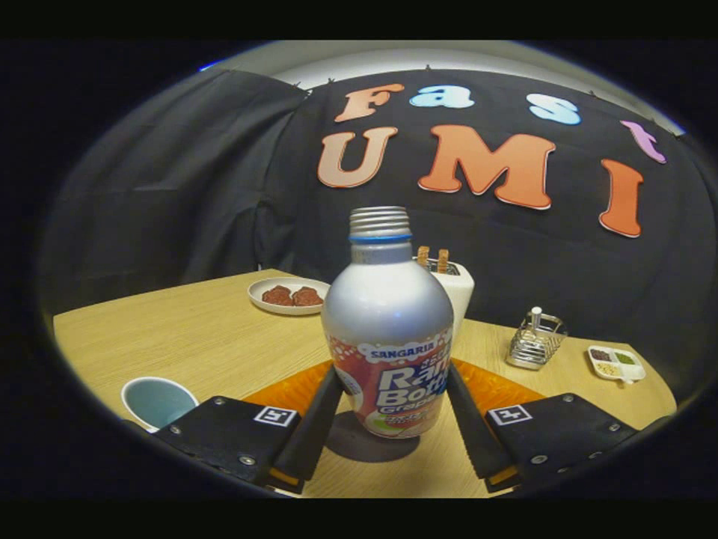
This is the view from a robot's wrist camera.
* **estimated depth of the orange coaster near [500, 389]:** 0.089 m
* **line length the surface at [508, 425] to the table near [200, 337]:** 0.453 m
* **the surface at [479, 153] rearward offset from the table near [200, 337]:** 0.214 m
